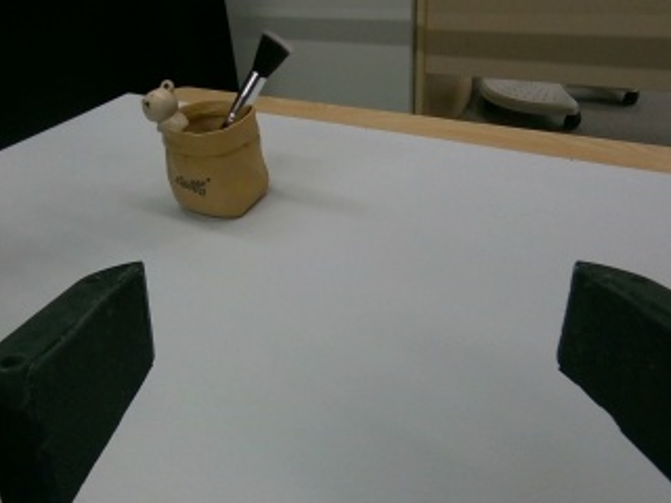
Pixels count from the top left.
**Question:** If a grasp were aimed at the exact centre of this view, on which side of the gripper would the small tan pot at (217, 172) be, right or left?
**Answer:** left

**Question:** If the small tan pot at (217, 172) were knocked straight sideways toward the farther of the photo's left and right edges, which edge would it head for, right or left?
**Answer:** right

